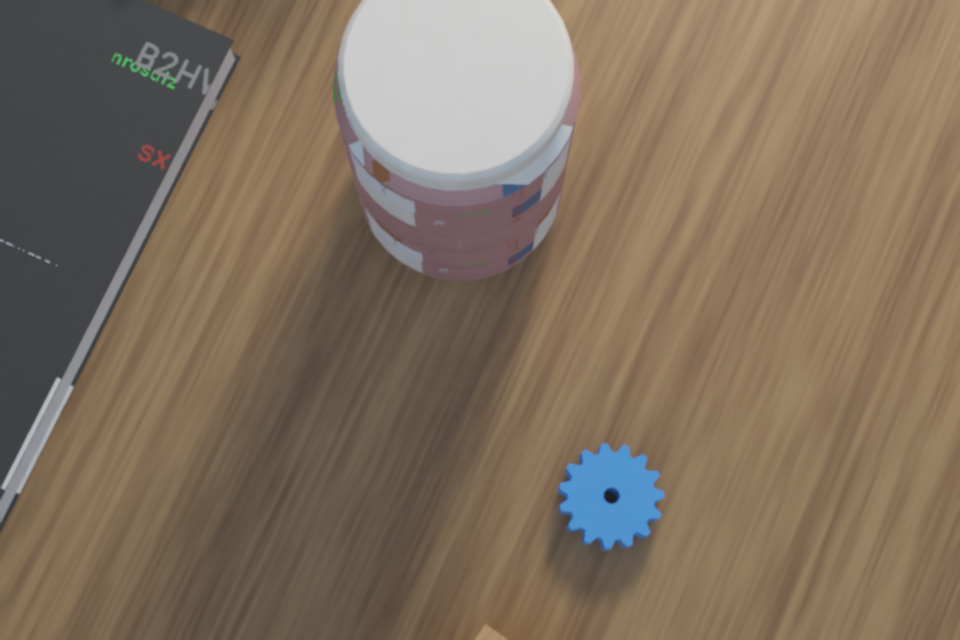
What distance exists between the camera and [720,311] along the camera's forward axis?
2.085ft

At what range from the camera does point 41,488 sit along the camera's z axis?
622 millimetres

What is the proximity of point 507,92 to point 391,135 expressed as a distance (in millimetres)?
39

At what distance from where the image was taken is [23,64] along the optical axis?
0.63 meters

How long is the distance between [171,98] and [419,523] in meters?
0.19

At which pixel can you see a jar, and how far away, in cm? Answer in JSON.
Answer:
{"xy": [457, 128], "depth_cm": 50.2}

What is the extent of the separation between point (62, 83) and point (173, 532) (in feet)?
0.59

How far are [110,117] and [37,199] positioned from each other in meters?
0.04

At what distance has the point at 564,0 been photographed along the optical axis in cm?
65.9

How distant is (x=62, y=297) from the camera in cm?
61.5

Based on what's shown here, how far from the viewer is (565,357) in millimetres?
632

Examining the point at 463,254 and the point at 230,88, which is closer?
the point at 463,254

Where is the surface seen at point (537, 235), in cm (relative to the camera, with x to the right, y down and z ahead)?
(2.2, -3.2, 61.3)

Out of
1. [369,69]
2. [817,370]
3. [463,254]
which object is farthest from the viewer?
[817,370]

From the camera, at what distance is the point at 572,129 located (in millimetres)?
525

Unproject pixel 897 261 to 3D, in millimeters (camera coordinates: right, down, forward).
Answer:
(166, -23, 639)

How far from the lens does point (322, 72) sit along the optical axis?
2.143ft

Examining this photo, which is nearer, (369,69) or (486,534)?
(369,69)
